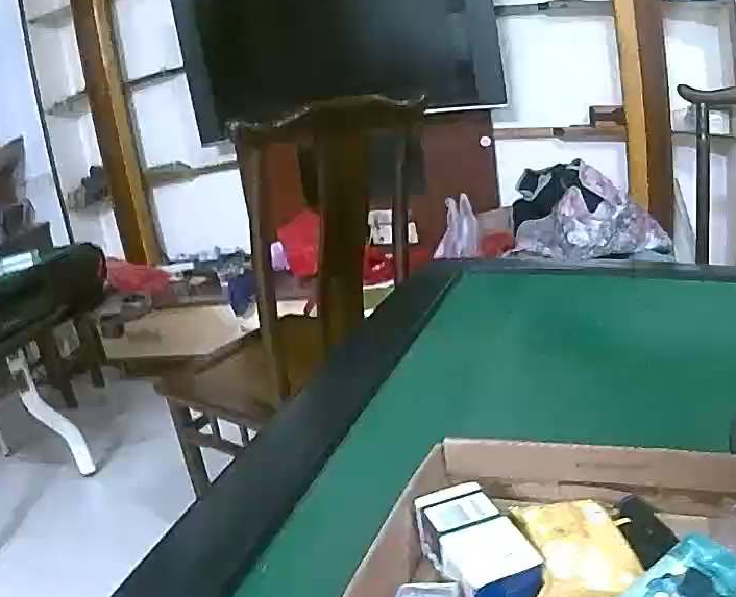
Question: What's the camera depth reading for pixel <204, 293>?
A. 2.5 meters
B. 1.1 meters
Answer: A

Question: Which is nearer to the camera, would you say: pixel <160, 420> or pixel <122, 193>?
A. pixel <160, 420>
B. pixel <122, 193>
Answer: A

Question: what is distance of pixel <244, 266> to the camera
A. 1.5 meters
B. 2.6 meters
Answer: B

Question: Who's farther from the camera here, pixel <735, 169> or pixel <248, 58>?
A. pixel <248, 58>
B. pixel <735, 169>
Answer: A

Question: Length of the straight line joining pixel <735, 169> and pixel <204, 293>?
A. 21.1 meters
B. 4.4 meters
C. 9.7 meters
D. 2.0 meters
Answer: D

